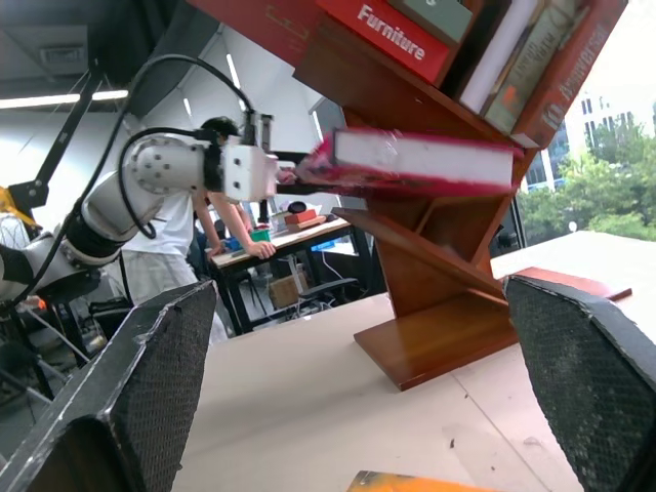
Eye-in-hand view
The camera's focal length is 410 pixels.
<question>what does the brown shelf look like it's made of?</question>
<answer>wood, by the look of it</answer>
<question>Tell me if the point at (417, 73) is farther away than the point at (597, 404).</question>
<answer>yes</answer>
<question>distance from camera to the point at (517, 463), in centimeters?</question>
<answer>approx. 27.0 centimeters</answer>
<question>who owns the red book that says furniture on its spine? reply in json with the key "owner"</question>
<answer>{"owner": "can't tell from the photo"}</answer>
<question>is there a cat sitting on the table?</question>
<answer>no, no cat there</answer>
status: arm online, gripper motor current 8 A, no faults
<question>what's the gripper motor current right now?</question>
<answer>the gripper motor current is 8 A.</answer>
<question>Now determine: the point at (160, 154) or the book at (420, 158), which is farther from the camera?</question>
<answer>the point at (160, 154)</answer>
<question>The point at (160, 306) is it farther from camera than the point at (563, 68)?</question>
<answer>no</answer>
